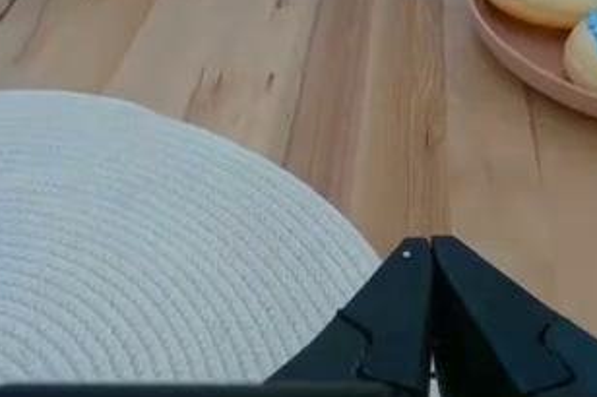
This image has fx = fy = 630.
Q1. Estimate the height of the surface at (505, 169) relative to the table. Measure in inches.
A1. 0.0

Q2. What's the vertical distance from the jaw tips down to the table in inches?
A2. 4.7

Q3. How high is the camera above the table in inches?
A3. 8.3

